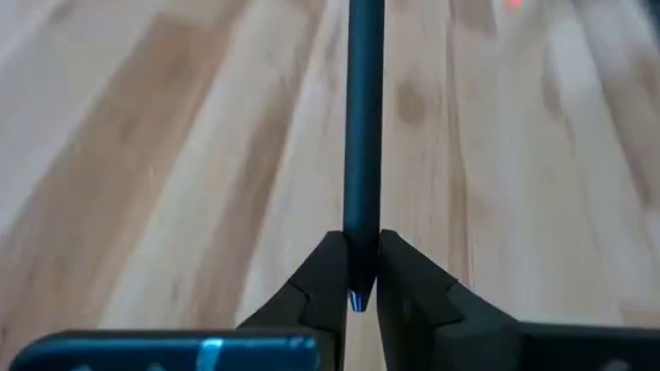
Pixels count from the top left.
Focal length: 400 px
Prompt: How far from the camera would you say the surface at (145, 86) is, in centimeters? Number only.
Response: 19.3

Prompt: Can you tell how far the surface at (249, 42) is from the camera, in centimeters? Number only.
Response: 23.0

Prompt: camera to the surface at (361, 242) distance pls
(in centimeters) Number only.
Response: 9.9

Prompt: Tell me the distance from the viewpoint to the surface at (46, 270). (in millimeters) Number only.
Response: 141

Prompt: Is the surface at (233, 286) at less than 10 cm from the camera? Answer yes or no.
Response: no

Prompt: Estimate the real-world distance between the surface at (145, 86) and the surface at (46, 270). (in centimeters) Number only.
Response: 9.5

